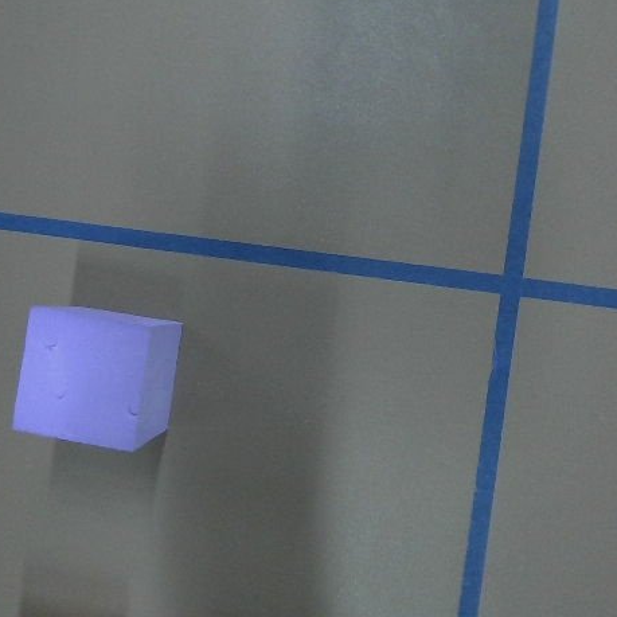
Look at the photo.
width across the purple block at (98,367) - 0.080 m
